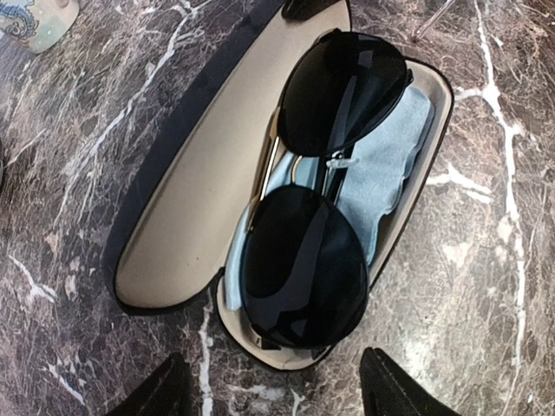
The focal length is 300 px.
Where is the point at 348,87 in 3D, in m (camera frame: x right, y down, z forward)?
(0.033, -0.052, 0.118)

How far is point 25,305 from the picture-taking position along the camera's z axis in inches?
6.28

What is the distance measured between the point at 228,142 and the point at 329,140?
41mm

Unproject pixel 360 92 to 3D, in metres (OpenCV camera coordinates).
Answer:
(0.038, -0.049, 0.116)

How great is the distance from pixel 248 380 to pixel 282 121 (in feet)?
0.40

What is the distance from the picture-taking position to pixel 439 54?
15.1cm

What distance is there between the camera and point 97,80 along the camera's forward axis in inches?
7.47

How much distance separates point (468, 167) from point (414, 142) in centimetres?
4.5

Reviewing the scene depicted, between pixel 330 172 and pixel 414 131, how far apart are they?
4.5cm

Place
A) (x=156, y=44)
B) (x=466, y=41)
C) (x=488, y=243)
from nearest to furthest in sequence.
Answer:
(x=488, y=243), (x=466, y=41), (x=156, y=44)

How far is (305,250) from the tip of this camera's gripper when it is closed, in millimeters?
44

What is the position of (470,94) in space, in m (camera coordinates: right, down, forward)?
(0.121, -0.069, 0.143)

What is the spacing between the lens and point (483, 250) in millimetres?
125

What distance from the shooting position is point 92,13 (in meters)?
0.22

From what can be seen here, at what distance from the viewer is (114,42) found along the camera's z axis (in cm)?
19.7

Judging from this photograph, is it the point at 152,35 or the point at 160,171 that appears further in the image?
the point at 152,35

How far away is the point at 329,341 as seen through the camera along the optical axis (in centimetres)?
9.8

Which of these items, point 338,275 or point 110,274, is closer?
point 110,274

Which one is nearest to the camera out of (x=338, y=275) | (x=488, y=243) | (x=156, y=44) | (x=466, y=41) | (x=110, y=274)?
(x=110, y=274)

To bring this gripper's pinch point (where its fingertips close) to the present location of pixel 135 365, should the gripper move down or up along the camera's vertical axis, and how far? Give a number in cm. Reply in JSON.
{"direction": "down", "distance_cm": 3.4}

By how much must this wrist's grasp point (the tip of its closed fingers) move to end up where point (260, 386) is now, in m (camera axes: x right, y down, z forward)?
(-0.007, 0.034, 0.036)

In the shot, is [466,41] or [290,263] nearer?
[290,263]

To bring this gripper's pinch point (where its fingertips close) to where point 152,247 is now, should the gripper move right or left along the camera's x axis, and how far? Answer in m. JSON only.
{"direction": "left", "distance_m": 0.039}

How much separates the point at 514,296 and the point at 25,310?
31.5cm

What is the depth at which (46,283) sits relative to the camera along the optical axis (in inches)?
6.29

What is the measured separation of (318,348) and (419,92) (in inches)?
4.87

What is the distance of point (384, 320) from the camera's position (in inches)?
5.01
